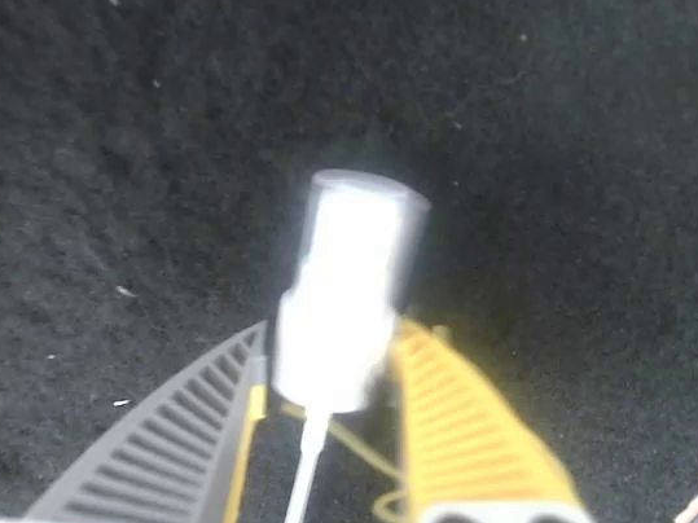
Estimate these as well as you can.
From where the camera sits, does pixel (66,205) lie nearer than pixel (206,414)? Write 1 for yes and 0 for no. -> 0
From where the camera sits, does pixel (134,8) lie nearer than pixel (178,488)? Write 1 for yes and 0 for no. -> 0
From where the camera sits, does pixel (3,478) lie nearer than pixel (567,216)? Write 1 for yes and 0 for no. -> 0
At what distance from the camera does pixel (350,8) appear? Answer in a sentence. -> Seen from the camera, pixel (350,8) lies at a depth of 11.0 centimeters.
